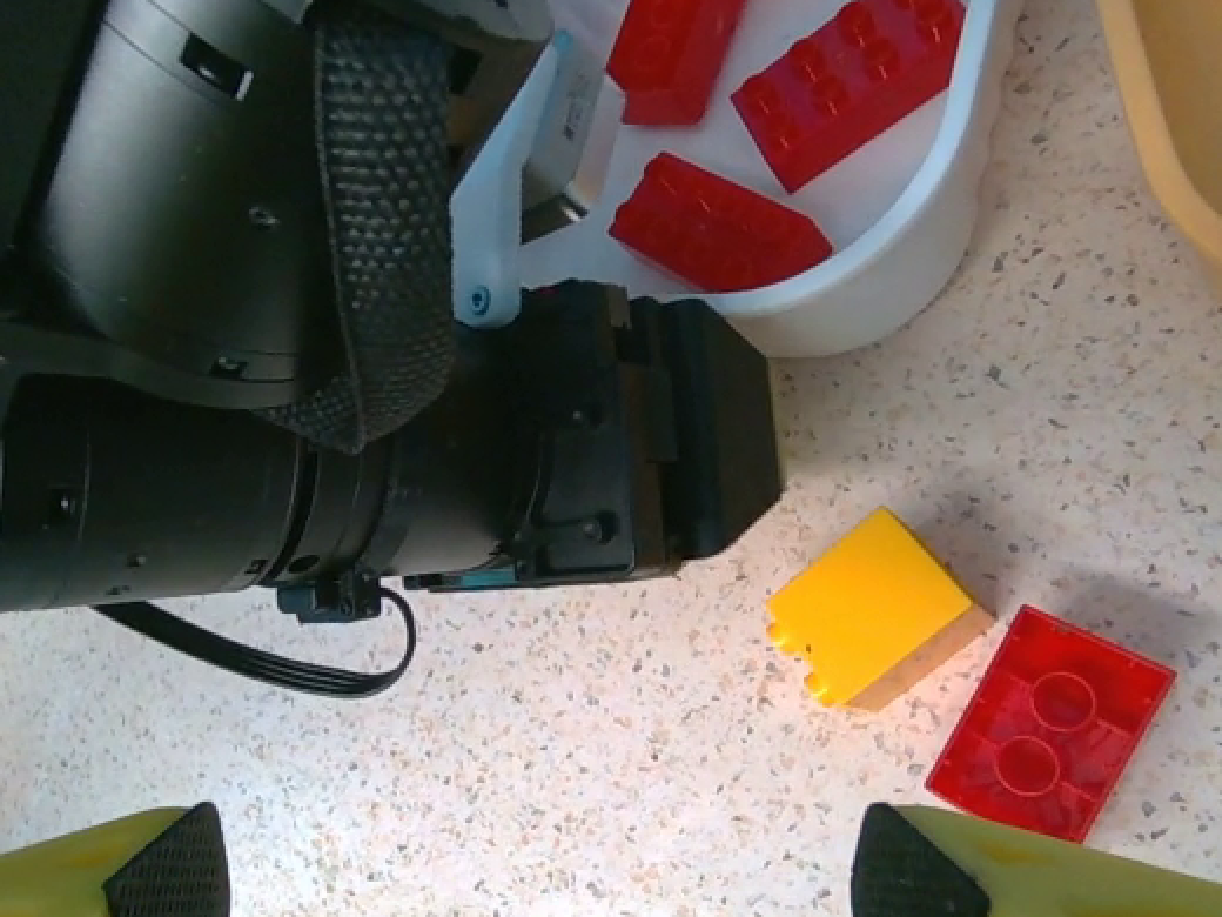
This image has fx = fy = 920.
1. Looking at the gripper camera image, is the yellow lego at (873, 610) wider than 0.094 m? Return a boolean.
False
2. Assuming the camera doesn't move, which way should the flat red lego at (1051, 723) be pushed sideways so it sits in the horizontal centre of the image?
Left
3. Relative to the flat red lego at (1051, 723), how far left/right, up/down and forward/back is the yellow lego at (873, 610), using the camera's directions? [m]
Left 0.032 m, up 0.023 m and forward 0.019 m
